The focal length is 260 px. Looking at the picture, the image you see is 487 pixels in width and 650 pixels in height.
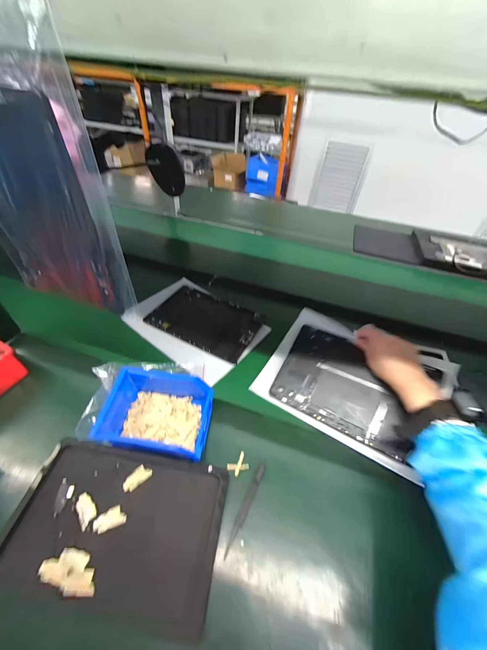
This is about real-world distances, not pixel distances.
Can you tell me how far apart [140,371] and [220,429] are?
162 mm

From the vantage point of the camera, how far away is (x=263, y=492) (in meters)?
0.357

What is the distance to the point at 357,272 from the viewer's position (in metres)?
1.108

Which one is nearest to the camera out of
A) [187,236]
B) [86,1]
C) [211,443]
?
[86,1]

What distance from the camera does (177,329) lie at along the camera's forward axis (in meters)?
0.579

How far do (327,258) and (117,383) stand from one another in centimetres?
104.4

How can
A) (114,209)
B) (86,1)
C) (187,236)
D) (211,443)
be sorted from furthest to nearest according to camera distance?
(187,236) → (114,209) → (211,443) → (86,1)

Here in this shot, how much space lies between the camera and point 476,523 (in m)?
0.242

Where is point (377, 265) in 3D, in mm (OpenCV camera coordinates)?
(523, -231, 1012)

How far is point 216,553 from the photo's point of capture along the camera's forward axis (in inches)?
12.15

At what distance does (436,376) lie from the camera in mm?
412

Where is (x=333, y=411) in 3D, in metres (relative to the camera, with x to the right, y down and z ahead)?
(0.148, 0.143, 0.427)

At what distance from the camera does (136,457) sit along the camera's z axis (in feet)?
1.208

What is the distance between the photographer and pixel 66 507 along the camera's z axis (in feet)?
1.084

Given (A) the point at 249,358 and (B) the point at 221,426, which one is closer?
(B) the point at 221,426

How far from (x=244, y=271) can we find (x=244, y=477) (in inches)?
41.63

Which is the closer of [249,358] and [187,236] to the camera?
[249,358]

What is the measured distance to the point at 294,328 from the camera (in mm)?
516

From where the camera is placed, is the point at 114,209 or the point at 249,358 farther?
the point at 114,209

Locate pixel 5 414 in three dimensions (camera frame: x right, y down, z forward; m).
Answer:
(-0.419, 0.157, 0.456)

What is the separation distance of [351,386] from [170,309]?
0.437m

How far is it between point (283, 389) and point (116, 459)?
281mm

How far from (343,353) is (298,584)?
322 millimetres
